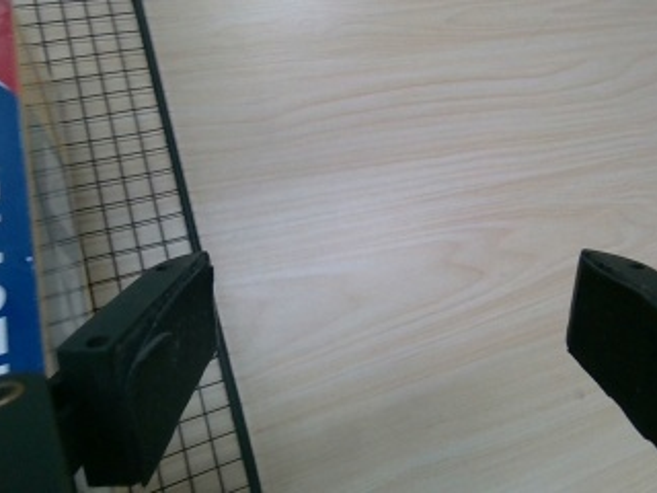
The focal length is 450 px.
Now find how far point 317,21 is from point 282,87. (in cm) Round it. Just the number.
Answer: 6
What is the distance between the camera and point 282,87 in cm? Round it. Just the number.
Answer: 28
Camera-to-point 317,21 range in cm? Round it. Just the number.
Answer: 29
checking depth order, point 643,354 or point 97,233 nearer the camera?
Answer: point 643,354
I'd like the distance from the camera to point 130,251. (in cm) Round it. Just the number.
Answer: 24
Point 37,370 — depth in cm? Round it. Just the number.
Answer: 13
